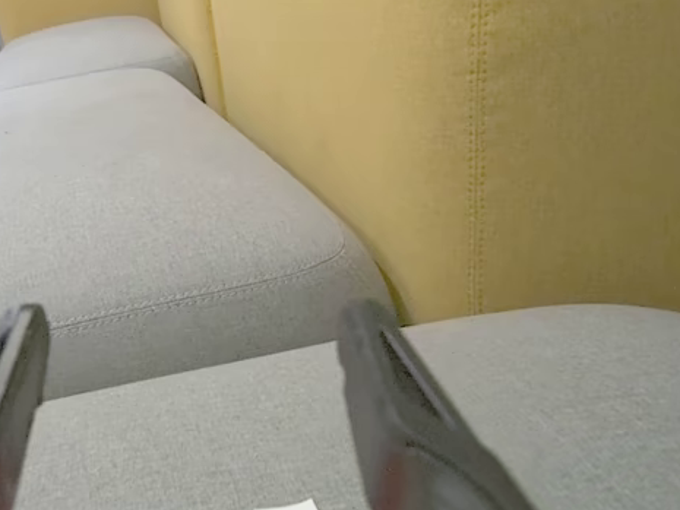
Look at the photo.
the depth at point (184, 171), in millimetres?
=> 740mm
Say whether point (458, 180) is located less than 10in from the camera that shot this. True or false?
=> False
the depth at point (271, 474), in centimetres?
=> 30.1cm
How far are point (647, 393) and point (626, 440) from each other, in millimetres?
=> 44mm
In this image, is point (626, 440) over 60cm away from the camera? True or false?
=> False
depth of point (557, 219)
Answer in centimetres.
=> 54.1cm
